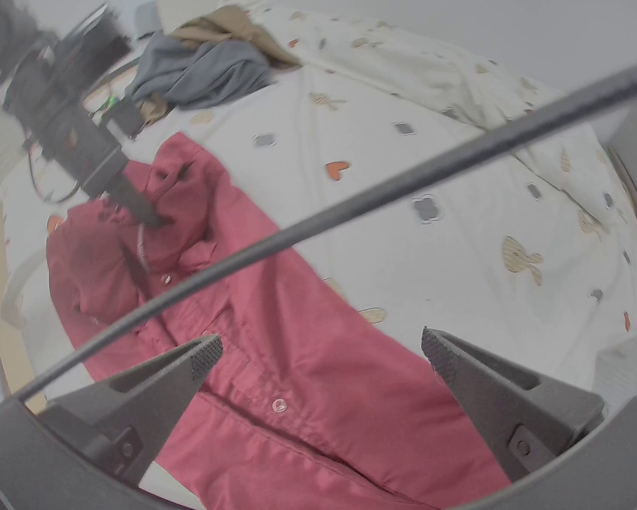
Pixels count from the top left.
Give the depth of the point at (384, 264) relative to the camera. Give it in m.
Approx. 0.250 m.
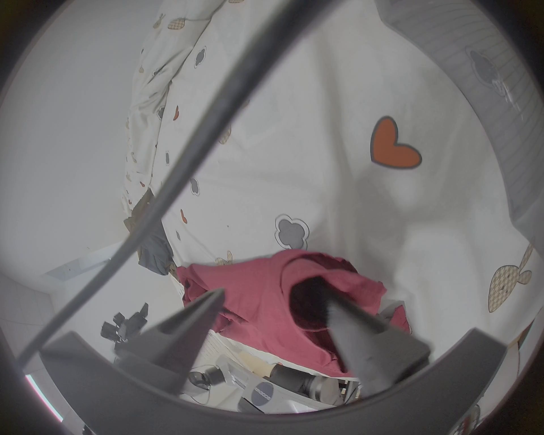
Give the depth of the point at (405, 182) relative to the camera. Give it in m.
Approx. 0.084 m.
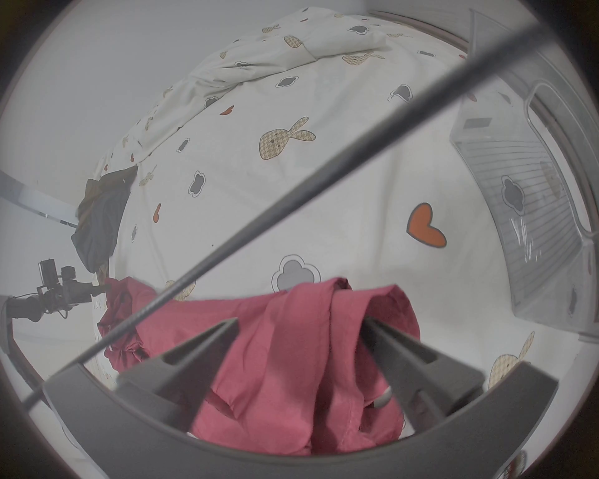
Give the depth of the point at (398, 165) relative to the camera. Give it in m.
Approx. 0.138 m.
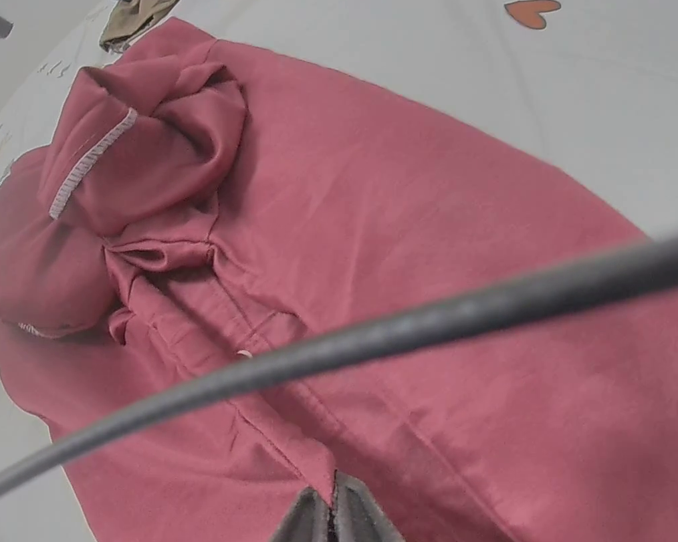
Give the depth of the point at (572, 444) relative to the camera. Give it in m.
Approx. 0.073 m.
